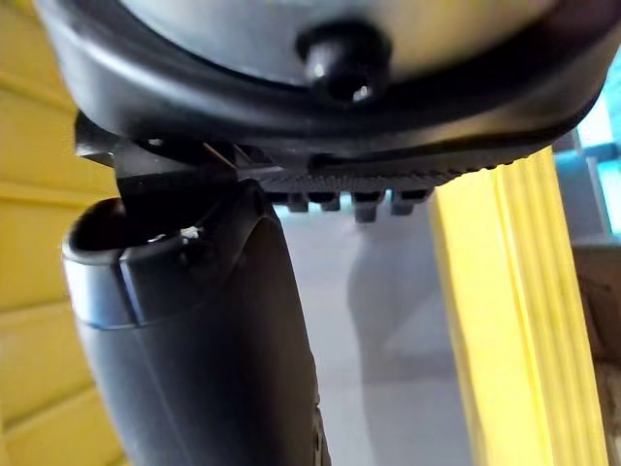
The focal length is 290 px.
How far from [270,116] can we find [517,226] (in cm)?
25.6

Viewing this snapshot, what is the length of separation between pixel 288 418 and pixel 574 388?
30.6 cm

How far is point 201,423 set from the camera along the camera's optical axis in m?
0.06

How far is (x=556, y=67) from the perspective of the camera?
0.05 meters

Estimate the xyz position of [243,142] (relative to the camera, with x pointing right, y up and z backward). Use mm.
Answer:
(-15, 19, -60)

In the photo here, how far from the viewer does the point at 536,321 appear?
24.8 cm

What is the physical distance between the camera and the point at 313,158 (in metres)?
0.07

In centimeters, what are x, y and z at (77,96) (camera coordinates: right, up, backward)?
(-4.8, 2.8, -5.8)

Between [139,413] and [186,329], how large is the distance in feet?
0.07

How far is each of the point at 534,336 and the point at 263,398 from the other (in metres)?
0.27

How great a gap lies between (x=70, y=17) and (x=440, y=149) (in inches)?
2.84

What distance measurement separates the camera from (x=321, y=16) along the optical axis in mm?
48

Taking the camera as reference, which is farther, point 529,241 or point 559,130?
point 529,241

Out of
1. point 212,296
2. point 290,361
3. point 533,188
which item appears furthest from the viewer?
point 533,188

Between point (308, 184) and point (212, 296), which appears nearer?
point (212, 296)

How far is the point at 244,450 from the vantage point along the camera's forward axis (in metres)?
0.07

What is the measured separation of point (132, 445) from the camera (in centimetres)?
6.3

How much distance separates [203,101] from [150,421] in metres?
0.07

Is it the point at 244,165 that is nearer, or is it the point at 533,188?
the point at 244,165

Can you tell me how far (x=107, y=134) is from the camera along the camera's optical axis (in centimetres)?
6.8

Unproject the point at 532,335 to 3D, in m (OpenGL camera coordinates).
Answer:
(0.183, -0.083, -0.248)

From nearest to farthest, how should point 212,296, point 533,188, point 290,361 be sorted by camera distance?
point 212,296, point 290,361, point 533,188

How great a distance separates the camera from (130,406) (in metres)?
0.06
